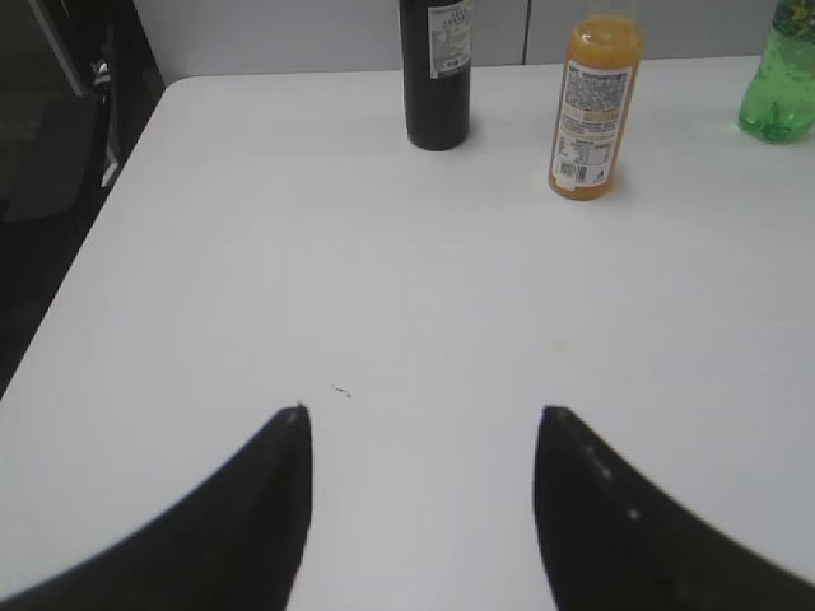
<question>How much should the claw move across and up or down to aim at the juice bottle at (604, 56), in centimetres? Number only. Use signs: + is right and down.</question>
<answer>(12.4, -7.0)</answer>
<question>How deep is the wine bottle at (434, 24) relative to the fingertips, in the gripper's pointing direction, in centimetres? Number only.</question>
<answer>42.4</answer>
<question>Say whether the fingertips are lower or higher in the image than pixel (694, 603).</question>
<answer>higher</answer>
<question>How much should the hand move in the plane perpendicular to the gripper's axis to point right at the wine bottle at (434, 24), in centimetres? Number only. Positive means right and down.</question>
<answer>(1.3, -9.3)</answer>
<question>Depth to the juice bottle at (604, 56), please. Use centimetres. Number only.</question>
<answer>42.1</answer>
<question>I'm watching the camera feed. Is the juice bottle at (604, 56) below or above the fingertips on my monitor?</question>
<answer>above</answer>
